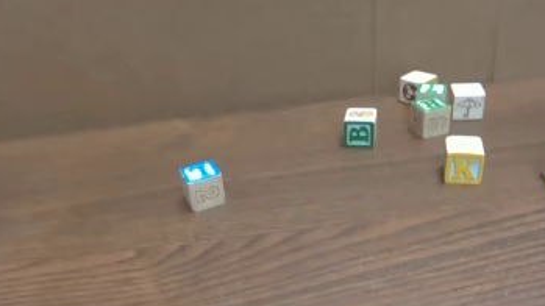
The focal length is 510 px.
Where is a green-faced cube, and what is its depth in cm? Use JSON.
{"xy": [359, 116], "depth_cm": 50.5}
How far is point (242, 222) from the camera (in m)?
0.422
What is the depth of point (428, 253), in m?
0.364
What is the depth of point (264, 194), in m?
0.457
